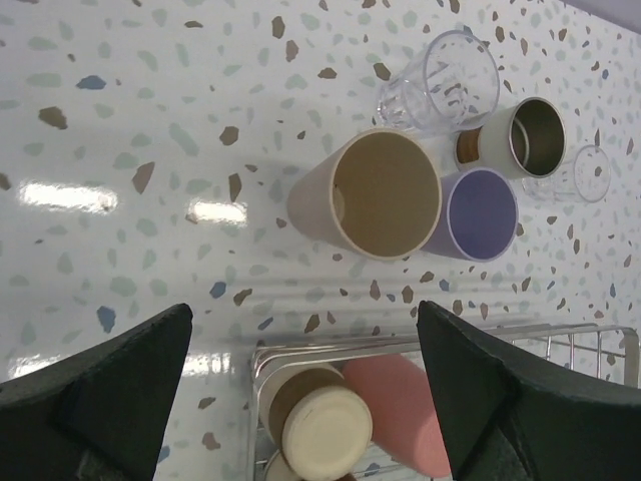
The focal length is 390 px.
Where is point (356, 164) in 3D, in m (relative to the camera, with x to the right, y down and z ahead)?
(0.024, -0.064, 0.319)

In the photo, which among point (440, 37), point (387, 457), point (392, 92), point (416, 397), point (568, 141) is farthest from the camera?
point (568, 141)

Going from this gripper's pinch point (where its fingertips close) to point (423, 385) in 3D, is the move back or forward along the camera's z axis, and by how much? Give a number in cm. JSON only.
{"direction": "forward", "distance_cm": 13.3}

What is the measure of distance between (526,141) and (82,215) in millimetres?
433

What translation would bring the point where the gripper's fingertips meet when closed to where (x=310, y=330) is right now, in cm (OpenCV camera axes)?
(-0.7, 5.9, 22.7)

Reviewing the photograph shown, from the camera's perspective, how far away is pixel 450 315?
12.4cm

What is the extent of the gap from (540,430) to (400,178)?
0.820ft

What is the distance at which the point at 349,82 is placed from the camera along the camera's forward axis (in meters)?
0.39

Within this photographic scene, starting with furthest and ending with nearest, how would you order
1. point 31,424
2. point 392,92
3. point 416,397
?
1. point 392,92
2. point 416,397
3. point 31,424

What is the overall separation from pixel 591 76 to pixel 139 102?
56.6 cm

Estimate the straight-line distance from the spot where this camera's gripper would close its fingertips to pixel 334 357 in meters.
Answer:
0.15

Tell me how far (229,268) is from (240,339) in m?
0.07

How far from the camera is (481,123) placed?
34.0 cm

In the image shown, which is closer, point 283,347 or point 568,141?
point 283,347

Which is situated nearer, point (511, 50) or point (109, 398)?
point (109, 398)

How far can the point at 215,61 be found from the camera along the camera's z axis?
1.100 ft

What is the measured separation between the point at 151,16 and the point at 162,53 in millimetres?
30

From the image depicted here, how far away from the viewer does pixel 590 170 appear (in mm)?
423

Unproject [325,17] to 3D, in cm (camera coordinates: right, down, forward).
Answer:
(-0.2, -21.8, 37.3)

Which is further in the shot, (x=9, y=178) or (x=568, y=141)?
(x=568, y=141)

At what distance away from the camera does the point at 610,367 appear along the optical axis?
558 millimetres

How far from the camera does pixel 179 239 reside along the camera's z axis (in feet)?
1.07

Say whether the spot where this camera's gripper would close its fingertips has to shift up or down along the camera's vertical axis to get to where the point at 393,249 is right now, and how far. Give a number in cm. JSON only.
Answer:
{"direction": "up", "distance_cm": 2.1}

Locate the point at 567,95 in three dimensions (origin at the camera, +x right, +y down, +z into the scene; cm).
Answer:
(31.7, -19.5, 50.9)

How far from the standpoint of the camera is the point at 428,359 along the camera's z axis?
134mm

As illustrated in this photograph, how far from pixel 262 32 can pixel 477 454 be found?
365 millimetres

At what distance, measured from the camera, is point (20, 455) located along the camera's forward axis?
0.06 m
